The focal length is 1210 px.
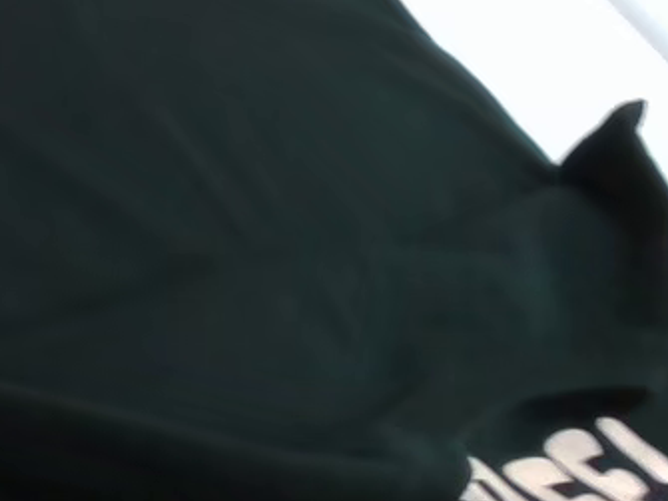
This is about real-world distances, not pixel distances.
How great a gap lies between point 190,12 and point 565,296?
0.591 feet

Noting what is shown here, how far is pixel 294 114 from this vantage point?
0.461m

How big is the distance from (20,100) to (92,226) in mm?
51

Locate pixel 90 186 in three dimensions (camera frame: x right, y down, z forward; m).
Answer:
(-0.073, -0.019, 0.364)

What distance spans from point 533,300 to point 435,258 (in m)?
0.043

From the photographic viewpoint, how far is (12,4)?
0.406 metres

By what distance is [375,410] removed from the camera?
1.197 ft

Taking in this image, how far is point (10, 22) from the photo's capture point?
39.8cm

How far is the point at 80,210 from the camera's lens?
1.166 feet

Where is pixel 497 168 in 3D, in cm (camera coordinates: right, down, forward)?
(6.9, -3.4, 52.2)

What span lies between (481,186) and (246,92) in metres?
0.111

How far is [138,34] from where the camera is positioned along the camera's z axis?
438 mm

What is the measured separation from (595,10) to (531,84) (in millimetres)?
207

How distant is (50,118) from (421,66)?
21.1 cm

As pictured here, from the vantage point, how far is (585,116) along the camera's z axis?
699 millimetres

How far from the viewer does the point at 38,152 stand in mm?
362

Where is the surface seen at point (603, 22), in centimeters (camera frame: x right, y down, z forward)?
(18.2, -15.4, 85.4)

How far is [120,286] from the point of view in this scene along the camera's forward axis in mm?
344
